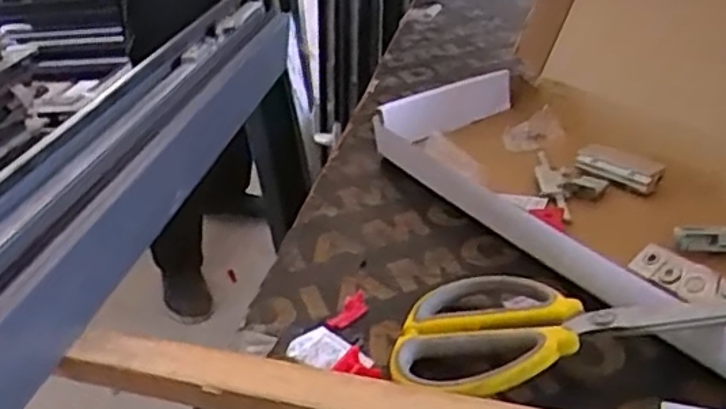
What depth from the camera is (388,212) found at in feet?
1.676

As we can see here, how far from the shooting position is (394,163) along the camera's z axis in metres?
0.570

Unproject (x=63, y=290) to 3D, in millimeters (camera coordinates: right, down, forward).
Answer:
(-167, 48, 437)

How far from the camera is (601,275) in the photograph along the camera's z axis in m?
0.409

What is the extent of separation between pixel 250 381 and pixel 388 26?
1168 millimetres

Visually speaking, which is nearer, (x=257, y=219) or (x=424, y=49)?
(x=424, y=49)

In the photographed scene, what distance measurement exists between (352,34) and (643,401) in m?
1.145

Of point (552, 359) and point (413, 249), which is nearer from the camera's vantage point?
point (552, 359)

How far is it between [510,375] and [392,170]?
26.0 cm

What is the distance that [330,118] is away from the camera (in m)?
1.582

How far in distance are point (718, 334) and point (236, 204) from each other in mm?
1952

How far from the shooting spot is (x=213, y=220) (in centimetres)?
206.5

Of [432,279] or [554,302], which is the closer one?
[554,302]

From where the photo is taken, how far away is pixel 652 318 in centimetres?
34.3

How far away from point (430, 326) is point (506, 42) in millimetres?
494

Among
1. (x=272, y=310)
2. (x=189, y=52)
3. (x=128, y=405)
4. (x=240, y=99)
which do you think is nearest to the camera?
(x=272, y=310)

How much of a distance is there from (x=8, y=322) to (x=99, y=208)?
0.251ft

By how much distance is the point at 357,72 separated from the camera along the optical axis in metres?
1.397

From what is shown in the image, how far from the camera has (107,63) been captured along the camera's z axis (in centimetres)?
279.1

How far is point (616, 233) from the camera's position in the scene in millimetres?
487

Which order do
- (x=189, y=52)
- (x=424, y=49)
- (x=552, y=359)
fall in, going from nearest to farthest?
(x=552, y=359) < (x=189, y=52) < (x=424, y=49)

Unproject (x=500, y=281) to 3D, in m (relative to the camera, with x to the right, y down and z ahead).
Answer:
(0.072, 0.041, 0.404)

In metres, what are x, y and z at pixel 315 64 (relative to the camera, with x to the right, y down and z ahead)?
(-0.091, -0.270, 1.494)
